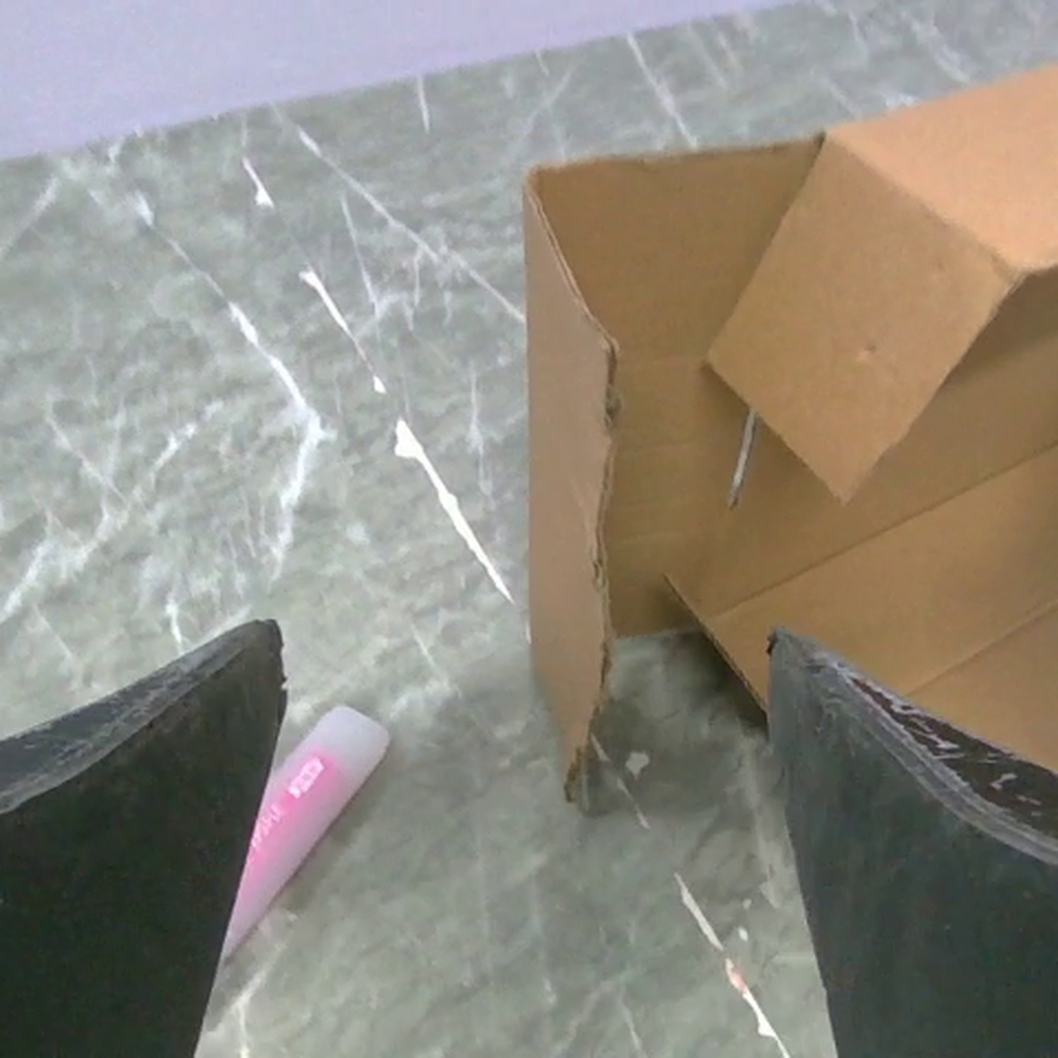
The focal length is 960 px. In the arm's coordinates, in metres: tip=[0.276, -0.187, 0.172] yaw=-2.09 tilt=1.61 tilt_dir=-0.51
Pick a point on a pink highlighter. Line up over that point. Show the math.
Pink highlighter: at (314, 783)
Going straight down, the gripper lands at: (505, 963)
Error right in the image ≈ -0.060 m
Error up in the image ≈ 0.044 m
Image right, in the arm's axes = (cos(yaw), sin(yaw)) = (cos(-2.09), sin(-2.09)) = (-0.496, -0.868)
Image up, in the arm's axes = (-sin(yaw), cos(yaw)) = (0.868, -0.496)
Move = error right · image right + error up · image up = -0.060 · (-0.496, -0.868) + 0.044 · (0.868, -0.496) = (0.068, 0.030) m
Goal = tip + move = (0.276, -0.187) + (0.068, 0.030) = (0.344, -0.157) m
Length of the move = √(0.068² + 0.030²) = 0.074 m
Lined up already (within 0.02 m)? 0.074 ≥ 0.02, so no
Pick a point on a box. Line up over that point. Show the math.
Box: at (944, 358)
Going straight down, the gripper lands at: (505, 963)
Error right in the image ≈ 0.081 m
Error up in the image ≈ 0.067 m
Image right, in the arm's axes = (cos(yaw), sin(yaw)) = (cos(-2.09), sin(-2.09)) = (-0.496, -0.868)
Image up, in the arm's axes = (-sin(yaw), cos(yaw)) = (0.868, -0.496)
Move = error right · image right + error up · image up = 0.081 · (-0.496, -0.868) + 0.067 · (0.868, -0.496) = (0.018, -0.104) m
Goal = tip + move = (0.276, -0.187) + (0.018, -0.104) = (0.294, -0.291) m
Length of the move = √(0.018² + (-0.104)²) = 0.106 m
Lined up already (within 0.02 m)? 0.106 ≥ 0.02, so no
